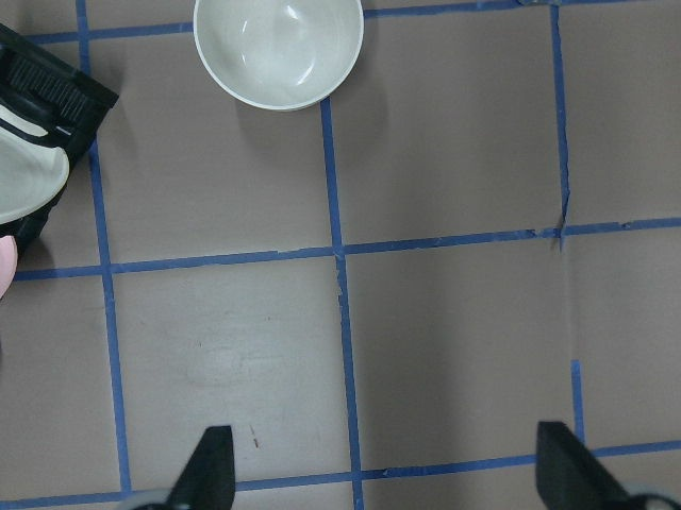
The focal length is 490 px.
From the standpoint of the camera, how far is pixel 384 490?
52.2cm

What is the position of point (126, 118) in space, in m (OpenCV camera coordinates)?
(-0.220, -0.141, 0.499)

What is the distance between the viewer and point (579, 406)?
52.5 cm

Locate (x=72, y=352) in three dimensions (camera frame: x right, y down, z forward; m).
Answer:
(-0.278, 0.098, 0.507)

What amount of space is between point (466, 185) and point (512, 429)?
0.263 meters

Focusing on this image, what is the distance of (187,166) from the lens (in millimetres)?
503

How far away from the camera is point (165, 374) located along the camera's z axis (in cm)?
51.1

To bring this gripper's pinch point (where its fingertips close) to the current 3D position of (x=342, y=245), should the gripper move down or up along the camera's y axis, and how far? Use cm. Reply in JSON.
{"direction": "up", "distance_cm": 6.9}

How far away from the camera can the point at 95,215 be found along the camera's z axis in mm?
502

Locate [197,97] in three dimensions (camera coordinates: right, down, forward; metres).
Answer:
(-0.148, -0.162, 0.501)

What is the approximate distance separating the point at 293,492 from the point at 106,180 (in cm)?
37.7

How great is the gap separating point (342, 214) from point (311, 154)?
6.9cm

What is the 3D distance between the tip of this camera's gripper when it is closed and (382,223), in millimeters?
364

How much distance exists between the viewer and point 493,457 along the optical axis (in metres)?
0.524

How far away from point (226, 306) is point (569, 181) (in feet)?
1.247

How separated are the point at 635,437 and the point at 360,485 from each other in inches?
11.81

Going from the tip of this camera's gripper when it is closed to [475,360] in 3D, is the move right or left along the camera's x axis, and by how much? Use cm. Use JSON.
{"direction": "right", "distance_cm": 12.6}

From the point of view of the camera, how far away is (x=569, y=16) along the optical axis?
0.508 meters

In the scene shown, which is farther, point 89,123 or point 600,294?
point 600,294

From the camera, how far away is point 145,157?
0.502 meters

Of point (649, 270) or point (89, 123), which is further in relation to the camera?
point (649, 270)

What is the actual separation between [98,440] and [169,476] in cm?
8.3

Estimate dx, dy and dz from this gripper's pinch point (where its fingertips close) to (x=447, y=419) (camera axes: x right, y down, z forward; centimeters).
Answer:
(9.7, 11.4, 36.1)

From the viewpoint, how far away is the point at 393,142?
508mm
